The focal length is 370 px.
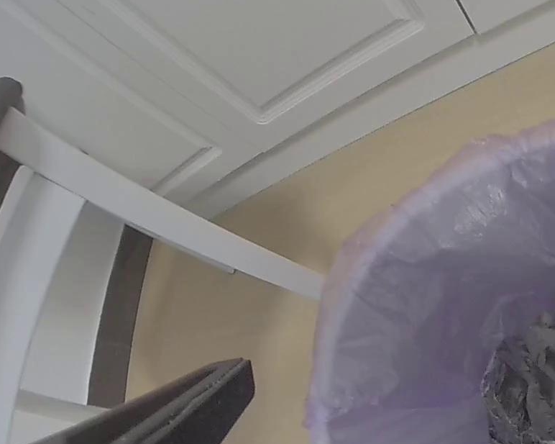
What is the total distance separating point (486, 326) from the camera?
0.588 feet

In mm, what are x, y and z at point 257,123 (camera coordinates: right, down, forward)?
(-36, -156, 606)

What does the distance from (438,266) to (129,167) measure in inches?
27.17

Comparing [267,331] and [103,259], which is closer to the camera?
[267,331]

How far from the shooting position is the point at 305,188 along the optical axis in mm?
683

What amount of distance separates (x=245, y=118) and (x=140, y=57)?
183mm

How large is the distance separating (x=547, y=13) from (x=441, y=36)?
0.154 m

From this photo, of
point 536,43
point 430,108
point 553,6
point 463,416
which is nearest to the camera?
point 463,416

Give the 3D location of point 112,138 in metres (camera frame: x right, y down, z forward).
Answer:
(-0.303, -0.140, 0.678)

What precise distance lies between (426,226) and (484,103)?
383mm

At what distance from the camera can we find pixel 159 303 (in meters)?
0.952

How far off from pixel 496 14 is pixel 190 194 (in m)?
0.659

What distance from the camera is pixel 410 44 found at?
43.5 cm

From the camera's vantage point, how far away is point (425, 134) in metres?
0.511

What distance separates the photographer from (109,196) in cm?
26.0

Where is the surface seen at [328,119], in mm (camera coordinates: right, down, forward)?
(77, -165, 589)

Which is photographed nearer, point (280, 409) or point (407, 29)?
point (407, 29)

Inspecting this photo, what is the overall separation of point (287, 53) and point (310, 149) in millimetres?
206

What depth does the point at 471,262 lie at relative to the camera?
0.169 m

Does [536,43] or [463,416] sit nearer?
[463,416]

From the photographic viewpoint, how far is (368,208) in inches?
21.47

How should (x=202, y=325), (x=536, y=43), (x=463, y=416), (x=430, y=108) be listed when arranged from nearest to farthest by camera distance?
(x=463, y=416)
(x=536, y=43)
(x=430, y=108)
(x=202, y=325)

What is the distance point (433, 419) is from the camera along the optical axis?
188 mm
